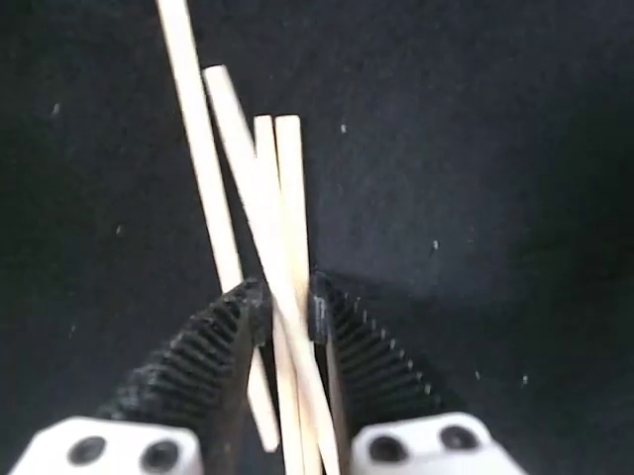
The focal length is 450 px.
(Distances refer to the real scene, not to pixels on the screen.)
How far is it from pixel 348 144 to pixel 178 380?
6.5 cm

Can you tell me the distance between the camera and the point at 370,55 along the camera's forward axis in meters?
0.10

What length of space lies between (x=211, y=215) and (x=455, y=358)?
0.260 ft

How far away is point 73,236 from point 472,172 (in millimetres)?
104

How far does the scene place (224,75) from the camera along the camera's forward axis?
0.11 meters

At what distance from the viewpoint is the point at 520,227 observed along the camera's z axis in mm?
115

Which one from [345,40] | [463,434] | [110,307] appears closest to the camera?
[463,434]

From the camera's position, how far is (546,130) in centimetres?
10.7

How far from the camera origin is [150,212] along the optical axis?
117 millimetres

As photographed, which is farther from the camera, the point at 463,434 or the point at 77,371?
the point at 77,371

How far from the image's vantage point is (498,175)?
11.1 cm

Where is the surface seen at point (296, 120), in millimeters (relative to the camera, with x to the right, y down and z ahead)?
(-4, -27, 108)

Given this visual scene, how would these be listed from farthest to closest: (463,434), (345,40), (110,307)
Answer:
1. (110,307)
2. (345,40)
3. (463,434)

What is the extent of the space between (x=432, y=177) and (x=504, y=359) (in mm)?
58

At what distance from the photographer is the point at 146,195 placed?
0.380ft

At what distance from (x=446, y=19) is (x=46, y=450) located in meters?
0.11

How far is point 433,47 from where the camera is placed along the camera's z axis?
4.03 inches

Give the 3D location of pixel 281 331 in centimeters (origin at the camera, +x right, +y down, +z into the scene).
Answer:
(-0.8, 2.8, 12.5)

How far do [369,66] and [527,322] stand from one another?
0.08m

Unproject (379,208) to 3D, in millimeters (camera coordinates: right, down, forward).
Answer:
(18, -6, 115)

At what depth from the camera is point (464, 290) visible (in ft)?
0.40

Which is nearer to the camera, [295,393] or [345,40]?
[345,40]

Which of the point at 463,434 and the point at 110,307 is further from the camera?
the point at 110,307
